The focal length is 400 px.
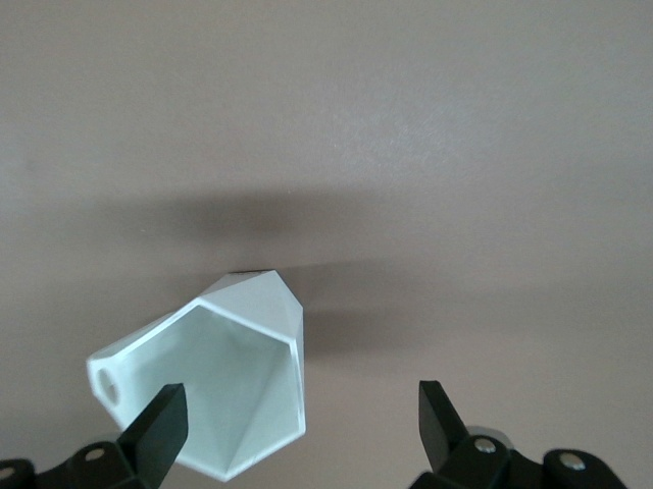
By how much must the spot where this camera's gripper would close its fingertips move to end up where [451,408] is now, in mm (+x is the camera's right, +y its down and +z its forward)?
(50, -8, -38)

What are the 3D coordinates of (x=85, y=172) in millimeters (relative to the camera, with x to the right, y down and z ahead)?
(-161, -48, 258)

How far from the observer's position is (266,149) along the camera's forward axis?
0.253 meters

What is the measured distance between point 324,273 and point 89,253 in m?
0.162

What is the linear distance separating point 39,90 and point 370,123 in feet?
0.693

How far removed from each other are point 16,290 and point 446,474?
0.308 meters

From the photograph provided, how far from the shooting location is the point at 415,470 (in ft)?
0.967

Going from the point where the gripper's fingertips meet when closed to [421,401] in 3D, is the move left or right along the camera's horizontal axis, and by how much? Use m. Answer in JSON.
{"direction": "right", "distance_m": 0.044}

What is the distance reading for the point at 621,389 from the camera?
279mm

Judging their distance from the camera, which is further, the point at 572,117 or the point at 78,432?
the point at 78,432

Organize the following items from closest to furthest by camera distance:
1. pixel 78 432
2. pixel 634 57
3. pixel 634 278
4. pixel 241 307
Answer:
pixel 241 307 → pixel 634 57 → pixel 634 278 → pixel 78 432

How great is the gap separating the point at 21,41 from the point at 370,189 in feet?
0.773

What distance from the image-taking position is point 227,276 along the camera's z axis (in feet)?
0.859

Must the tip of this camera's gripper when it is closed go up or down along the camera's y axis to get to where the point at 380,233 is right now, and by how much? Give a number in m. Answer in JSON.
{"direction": "up", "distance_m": 0.068}

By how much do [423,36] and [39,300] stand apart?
311 millimetres

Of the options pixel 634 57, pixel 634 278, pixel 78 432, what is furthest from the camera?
pixel 78 432

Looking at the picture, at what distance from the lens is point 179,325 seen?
0.779 feet

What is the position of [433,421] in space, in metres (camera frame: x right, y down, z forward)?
(0.033, 0.056, 0.126)

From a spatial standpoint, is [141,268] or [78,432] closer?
[141,268]

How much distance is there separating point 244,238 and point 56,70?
157 mm

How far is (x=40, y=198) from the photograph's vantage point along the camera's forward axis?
261mm

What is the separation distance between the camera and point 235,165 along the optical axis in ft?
0.837

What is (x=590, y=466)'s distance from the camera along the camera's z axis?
0.092 m

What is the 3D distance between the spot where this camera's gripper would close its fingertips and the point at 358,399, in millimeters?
136

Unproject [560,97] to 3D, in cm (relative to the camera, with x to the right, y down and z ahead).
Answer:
(14.4, -9.2, 24.3)

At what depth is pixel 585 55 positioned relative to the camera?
0.238 m

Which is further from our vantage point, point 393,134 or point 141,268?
point 141,268
